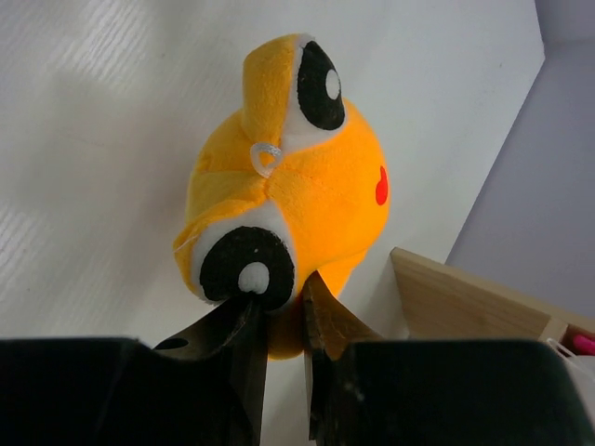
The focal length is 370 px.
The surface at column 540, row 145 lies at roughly 24in from the camera.
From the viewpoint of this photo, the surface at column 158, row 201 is 11in away.
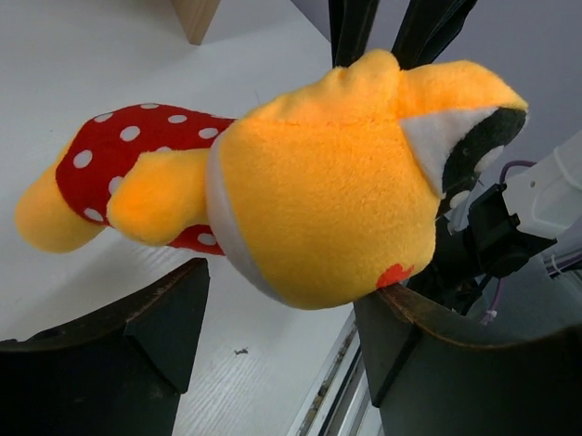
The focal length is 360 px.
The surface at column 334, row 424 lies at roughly 13in from the camera.
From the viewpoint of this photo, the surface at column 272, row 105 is 4in away.
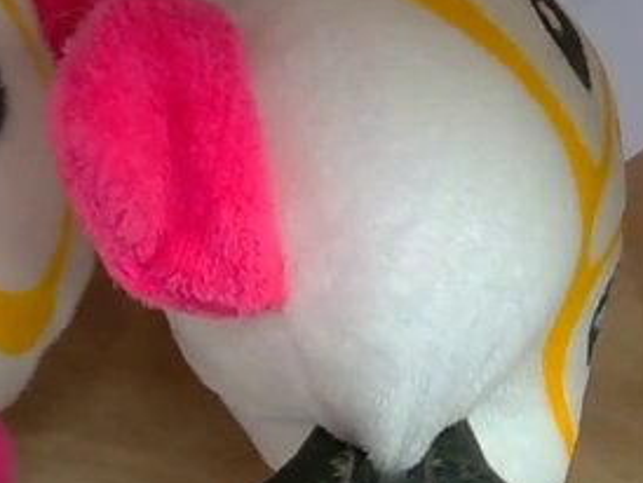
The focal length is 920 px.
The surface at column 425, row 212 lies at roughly 4in from the camera.
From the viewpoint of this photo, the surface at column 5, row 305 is 5in away.
